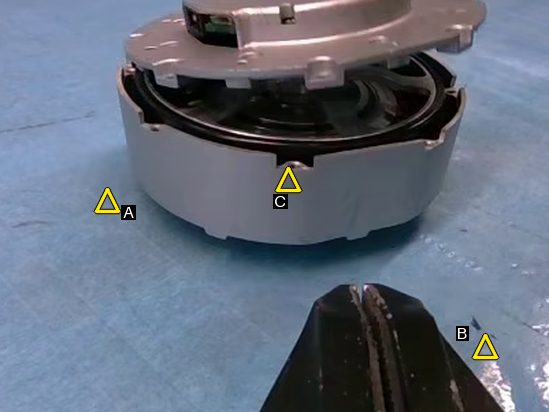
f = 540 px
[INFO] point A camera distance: 161 mm
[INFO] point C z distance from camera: 124 mm
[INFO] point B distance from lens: 117 mm
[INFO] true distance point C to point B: 59 mm
